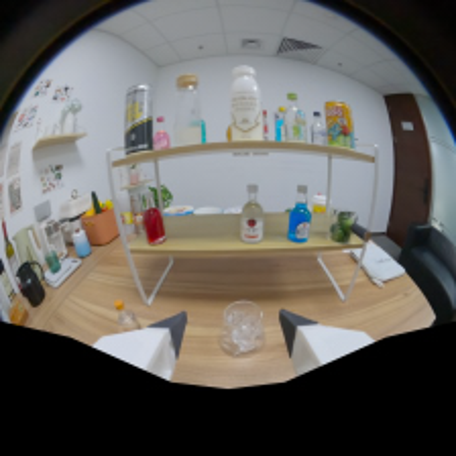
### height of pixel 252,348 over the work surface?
1.9 centimeters

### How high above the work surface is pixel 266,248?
16.0 centimeters

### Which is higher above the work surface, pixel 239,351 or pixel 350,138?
pixel 350,138

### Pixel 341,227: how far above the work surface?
19.3 centimeters

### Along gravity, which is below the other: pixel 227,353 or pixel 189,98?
pixel 227,353

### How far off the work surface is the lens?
30.3 centimeters

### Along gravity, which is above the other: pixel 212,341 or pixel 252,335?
pixel 252,335

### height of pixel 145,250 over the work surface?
15.7 centimeters

